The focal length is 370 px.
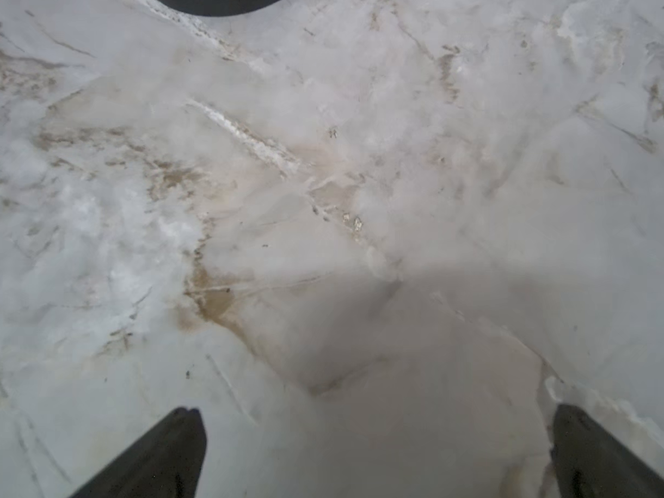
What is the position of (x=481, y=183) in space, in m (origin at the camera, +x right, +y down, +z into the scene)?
(0.068, -0.028, 0.156)

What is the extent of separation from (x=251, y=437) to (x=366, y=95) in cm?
14.5

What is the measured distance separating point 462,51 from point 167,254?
0.170 meters

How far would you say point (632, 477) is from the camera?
2.62 inches

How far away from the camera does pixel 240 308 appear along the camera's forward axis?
15.3 cm

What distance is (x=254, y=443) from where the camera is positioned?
137mm

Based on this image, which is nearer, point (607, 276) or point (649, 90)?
point (607, 276)

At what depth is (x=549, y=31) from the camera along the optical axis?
0.178 metres

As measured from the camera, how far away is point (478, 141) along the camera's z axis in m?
0.162

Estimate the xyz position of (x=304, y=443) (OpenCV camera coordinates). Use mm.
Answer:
(-8, 62, 135)

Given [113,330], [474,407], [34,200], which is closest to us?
[474,407]

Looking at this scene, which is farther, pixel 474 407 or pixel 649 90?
pixel 649 90

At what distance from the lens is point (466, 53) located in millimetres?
179

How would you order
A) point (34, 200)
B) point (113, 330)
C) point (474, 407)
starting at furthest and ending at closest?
point (34, 200) → point (113, 330) → point (474, 407)

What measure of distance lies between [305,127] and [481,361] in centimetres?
12.4

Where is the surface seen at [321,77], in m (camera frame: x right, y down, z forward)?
(-0.004, -0.083, 0.185)

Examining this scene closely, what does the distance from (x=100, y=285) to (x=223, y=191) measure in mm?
59

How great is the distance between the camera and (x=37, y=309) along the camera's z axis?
0.164 metres

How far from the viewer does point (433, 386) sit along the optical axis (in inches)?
5.28

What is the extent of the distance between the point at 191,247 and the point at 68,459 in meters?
0.077

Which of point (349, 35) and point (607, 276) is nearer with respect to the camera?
point (607, 276)

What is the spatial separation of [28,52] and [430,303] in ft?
0.804

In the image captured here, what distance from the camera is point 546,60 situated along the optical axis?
0.172 metres
